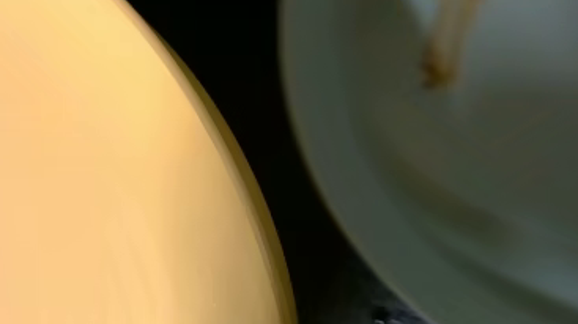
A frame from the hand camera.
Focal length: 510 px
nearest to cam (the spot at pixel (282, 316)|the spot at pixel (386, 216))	The spot at pixel (282, 316).
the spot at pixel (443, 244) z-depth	12.7 centimeters.
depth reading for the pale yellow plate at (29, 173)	14.2 centimeters.
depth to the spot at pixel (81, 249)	13.8 centimeters.
